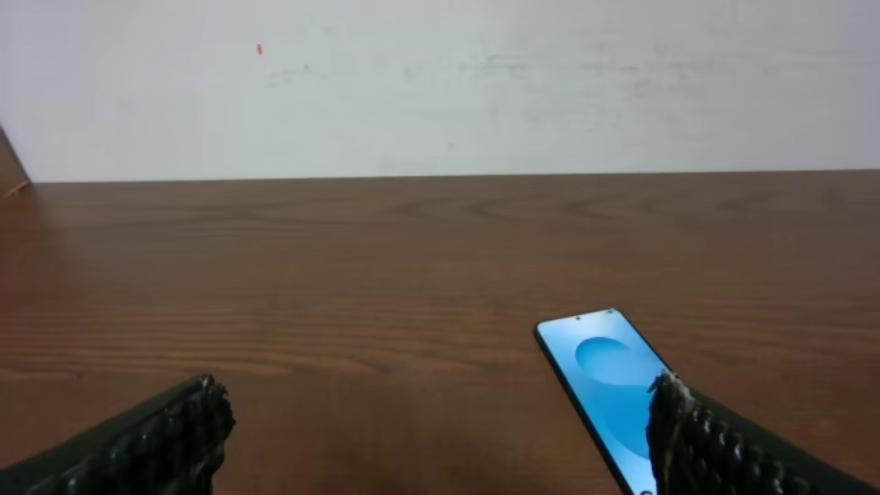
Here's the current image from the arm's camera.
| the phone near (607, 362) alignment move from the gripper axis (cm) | right by 11.4; down by 13.7 |
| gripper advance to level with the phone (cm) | 17.4 |
